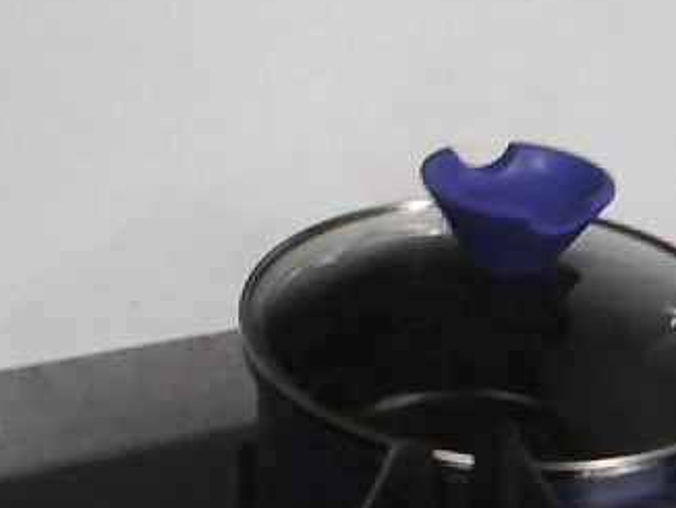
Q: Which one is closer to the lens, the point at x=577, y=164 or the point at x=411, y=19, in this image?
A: The point at x=577, y=164, by the look of it.
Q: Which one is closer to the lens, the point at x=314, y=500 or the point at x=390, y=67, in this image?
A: The point at x=314, y=500, by the look of it.
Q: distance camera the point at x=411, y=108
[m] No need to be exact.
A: The point at x=411, y=108 sits about 0.59 metres away.
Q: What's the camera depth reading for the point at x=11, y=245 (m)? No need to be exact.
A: About 0.54 metres from the camera.
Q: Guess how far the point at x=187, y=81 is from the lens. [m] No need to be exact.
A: 0.54 metres, roughly.
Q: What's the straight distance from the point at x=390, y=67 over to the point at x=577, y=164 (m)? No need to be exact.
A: About 0.26 metres, straight-line.
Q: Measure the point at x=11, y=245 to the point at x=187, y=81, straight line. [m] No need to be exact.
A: It's about 0.12 metres.
